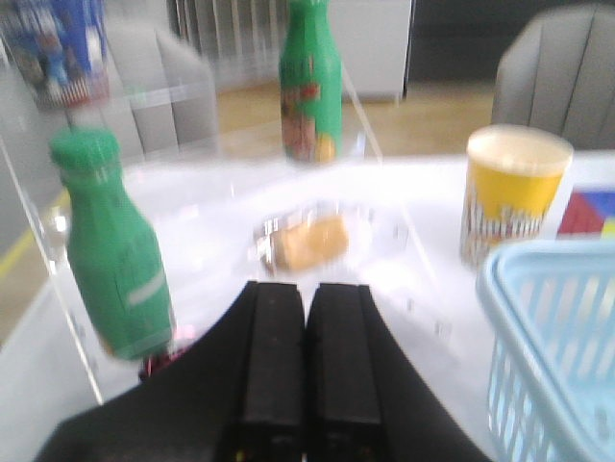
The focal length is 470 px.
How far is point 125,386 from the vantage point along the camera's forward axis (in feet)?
1.69

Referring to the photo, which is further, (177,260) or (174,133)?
(174,133)

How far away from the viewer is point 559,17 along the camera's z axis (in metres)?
1.52

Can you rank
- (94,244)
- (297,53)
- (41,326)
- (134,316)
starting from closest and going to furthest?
(94,244) → (134,316) → (297,53) → (41,326)

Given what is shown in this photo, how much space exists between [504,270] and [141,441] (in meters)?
0.37

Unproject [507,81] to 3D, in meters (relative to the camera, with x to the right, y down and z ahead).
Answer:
(0.655, -0.421, 1.559)

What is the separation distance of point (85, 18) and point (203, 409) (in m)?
0.40

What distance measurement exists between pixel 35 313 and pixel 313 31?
0.49 meters

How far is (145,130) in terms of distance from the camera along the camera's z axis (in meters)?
1.32

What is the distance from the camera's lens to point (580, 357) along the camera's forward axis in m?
0.46

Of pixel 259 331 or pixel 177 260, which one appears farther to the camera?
pixel 177 260

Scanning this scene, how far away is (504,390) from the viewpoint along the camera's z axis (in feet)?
1.30

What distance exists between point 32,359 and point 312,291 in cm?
34.3

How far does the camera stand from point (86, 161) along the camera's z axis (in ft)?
1.02

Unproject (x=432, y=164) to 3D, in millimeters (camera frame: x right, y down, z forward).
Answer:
(247, -90, 935)

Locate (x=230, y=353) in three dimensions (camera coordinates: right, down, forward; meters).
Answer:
(-0.014, 0.026, 0.085)

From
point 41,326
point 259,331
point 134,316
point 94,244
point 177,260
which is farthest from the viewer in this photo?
point 177,260

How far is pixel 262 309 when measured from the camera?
101 mm

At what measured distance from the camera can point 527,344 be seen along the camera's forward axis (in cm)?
31.3

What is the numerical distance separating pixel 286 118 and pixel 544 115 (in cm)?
135.9

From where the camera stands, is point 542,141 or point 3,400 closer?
point 3,400

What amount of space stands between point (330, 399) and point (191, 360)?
0.03m

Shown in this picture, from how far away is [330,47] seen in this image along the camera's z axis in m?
0.46
